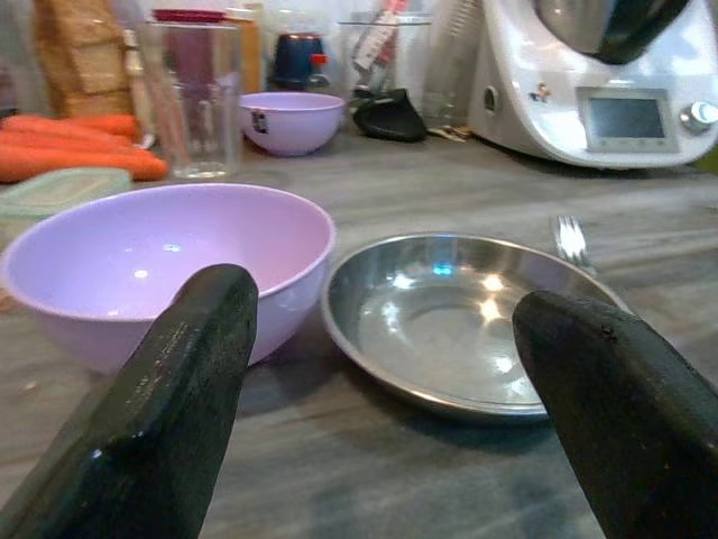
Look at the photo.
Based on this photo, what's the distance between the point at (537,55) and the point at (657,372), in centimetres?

57.9 cm

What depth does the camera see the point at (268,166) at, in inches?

20.9 in

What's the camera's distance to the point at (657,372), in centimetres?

6.5 cm

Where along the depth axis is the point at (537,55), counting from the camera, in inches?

21.6 in

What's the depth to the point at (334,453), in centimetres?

18.3 cm

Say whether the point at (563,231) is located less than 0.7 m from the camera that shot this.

yes

